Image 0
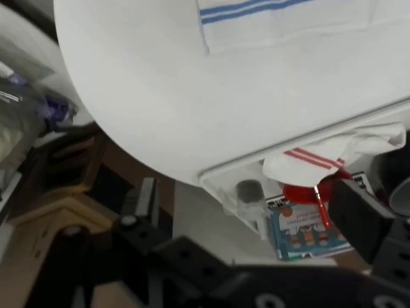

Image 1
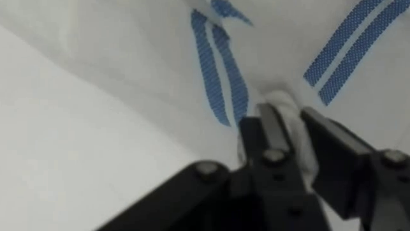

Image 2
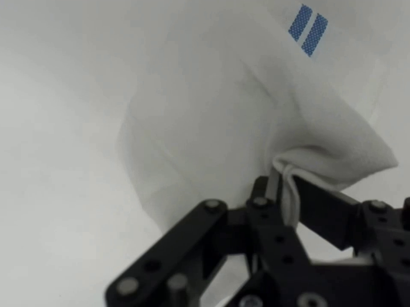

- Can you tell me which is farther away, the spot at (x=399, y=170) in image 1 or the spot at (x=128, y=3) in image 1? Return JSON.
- {"estimate": "spot at (x=128, y=3) in image 1"}
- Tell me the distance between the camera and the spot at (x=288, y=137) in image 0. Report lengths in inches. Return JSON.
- {"estimate_in": 29.2}
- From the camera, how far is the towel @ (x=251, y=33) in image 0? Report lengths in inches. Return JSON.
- {"estimate_in": 21.2}
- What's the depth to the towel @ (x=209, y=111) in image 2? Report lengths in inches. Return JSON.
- {"estimate_in": 10.2}
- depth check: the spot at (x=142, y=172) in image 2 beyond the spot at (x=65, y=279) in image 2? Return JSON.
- {"estimate": false}
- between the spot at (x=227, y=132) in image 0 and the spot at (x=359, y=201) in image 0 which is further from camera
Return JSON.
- {"estimate": "spot at (x=227, y=132) in image 0"}
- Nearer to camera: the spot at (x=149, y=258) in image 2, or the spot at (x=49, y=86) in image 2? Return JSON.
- {"estimate": "spot at (x=149, y=258) in image 2"}
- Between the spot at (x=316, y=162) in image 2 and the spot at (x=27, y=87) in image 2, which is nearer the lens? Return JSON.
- {"estimate": "spot at (x=316, y=162) in image 2"}
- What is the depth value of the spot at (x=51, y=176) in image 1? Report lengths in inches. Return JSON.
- {"estimate_in": 15.1}
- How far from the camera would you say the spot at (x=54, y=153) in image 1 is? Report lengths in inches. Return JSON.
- {"estimate_in": 14.8}
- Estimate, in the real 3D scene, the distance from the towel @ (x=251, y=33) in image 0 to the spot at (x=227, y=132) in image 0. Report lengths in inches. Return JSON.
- {"estimate_in": 9.6}
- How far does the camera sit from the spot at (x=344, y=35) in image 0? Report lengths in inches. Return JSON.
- {"estimate_in": 21.4}
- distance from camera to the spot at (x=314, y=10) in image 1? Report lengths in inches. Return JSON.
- {"estimate_in": 12.0}
